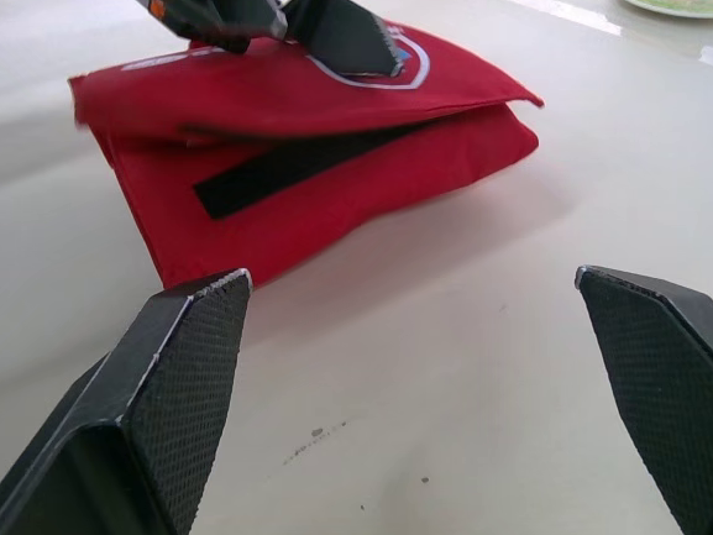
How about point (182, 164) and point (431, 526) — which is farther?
point (182, 164)

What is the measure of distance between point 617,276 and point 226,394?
7.6 centimetres

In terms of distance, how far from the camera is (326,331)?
0.188 meters

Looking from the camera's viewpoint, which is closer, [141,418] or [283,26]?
[141,418]

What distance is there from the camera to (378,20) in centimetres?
20.9

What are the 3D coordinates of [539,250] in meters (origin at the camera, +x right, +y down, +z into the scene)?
(0.083, -0.008, 0.217)

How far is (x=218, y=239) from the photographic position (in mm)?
185

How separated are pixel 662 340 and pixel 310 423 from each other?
0.115 m

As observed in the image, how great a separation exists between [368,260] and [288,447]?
90 mm

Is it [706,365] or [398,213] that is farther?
[398,213]

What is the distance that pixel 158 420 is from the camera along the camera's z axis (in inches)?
2.50

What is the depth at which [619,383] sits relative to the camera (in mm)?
87

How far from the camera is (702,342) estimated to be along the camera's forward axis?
6.5 centimetres

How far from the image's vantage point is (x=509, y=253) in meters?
0.216

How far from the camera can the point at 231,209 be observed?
0.191 metres

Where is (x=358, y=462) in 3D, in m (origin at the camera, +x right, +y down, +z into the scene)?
(0.001, 0.061, 0.152)

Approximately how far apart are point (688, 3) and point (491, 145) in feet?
1.117

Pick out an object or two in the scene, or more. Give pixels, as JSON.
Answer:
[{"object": "black strip", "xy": [289, 163]}]
